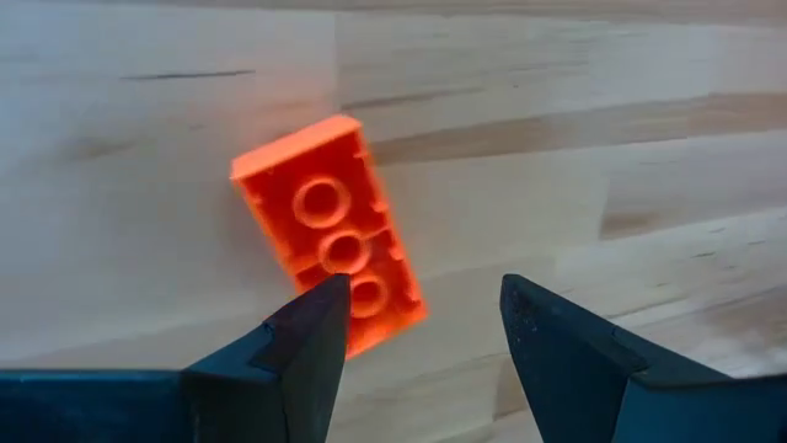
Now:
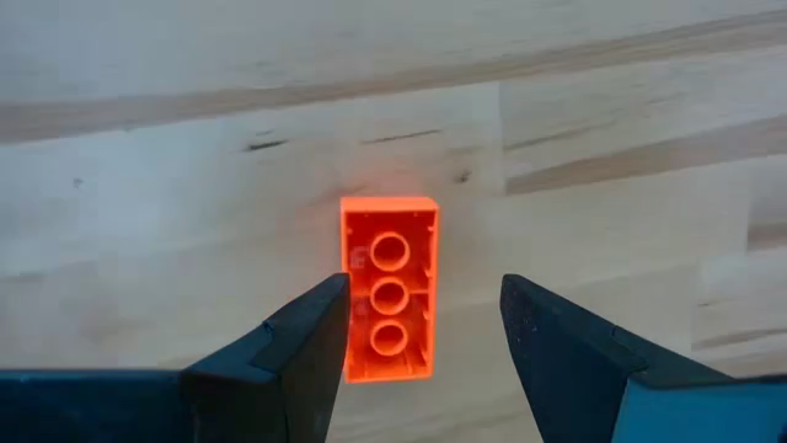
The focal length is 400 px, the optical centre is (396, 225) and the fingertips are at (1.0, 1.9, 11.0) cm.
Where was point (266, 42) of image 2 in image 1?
out of view
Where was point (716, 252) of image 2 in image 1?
[574, 242]
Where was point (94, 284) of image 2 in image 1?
out of view
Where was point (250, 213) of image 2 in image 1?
out of view
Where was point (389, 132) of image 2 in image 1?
[170, 68]
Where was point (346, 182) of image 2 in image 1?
[109, 139]
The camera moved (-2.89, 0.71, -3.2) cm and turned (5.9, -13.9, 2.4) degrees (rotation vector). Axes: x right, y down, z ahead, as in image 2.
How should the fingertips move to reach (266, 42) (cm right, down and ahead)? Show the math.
In image 1: out of view, so can't triangulate
Depth by eye ≈ 13.0 cm
Right of the camera = (x - centre x) * depth / focal length = (266 - 396) * 13.0 / 400 = -4.2 cm
Down from the camera = (y - centre y) * depth / focal length = (42 - 225) * 13.0 / 400 = -5.9 cm
Offset = (right, down, depth) - fingertips = (-4.2, -5.9, 13.0) - (1.0, 1.9, 11.0) = (-5.2, -7.8, 2.0) cm
Would the fingertips close on that exact spot? no
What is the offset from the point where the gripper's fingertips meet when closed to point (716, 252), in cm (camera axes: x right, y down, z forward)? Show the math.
In image 1: (574, 242)
Lens distortion: small
With the camera's turn undone = (574, 242) rotated by (-5.9, 13.9, -2.4) degrees = (712, 279)
Parallax in y = 279 - 252 = 27 px
Pixels from centre = 279 - 225 = 54 px
Depth = (focal length * move down - pixels from centre * move ahead) / parallax = (400 * 0.71 - 54 * (-3.2)) / 27 = (284 - (-172.8)) / 27 = 456.8 / 27 = 16.9 cm
Right of the camera ≈ 13.7 cm
Down from the camera ≈ 1.2 cm
Offset = (right, down, depth) - fingertips = (13.7, 1.2, 16.9) - (1.0, 1.9, 11.0) = (12.7, -0.7, 5.9) cm
Would the fingertips close on that exact spot? no
